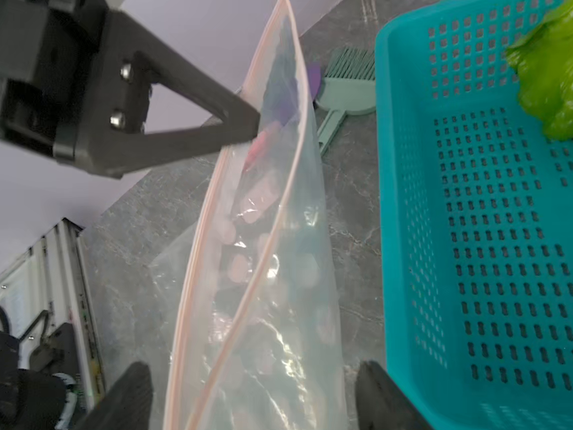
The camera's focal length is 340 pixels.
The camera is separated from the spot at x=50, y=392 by 35cm.
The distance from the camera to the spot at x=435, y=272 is 31cm.
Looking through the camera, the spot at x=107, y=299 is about 45cm away.
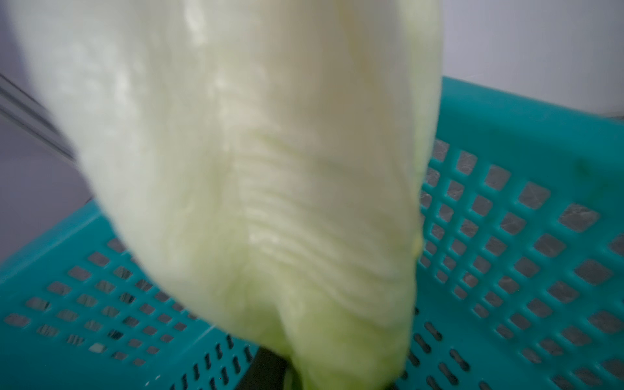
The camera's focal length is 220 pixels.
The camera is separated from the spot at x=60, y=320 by 10cm.
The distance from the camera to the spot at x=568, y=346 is 9cm.
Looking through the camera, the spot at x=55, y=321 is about 10cm away.
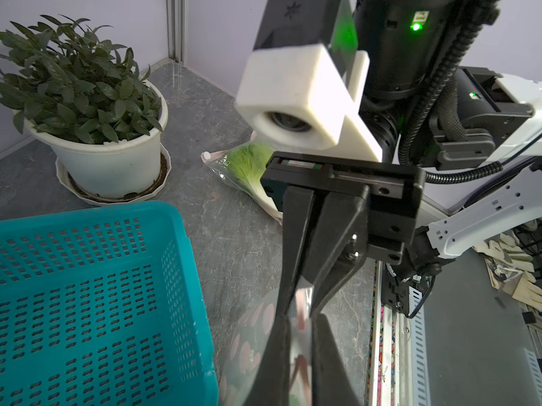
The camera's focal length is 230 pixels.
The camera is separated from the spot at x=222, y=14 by 57cm.
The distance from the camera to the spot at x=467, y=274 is 61cm.
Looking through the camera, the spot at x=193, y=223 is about 45cm away.
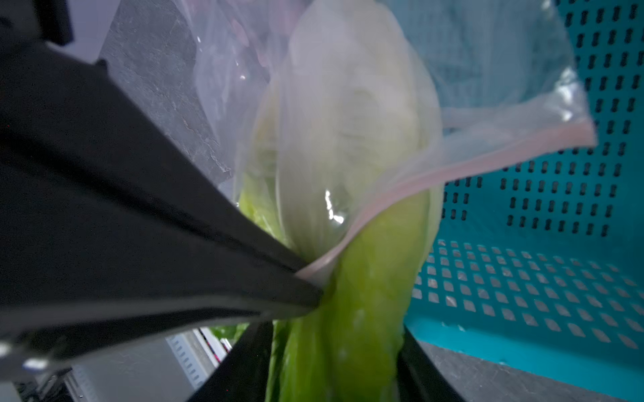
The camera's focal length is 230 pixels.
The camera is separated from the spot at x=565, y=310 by 14cm.
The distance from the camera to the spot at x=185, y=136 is 34cm.
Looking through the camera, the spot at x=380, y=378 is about 7cm away.
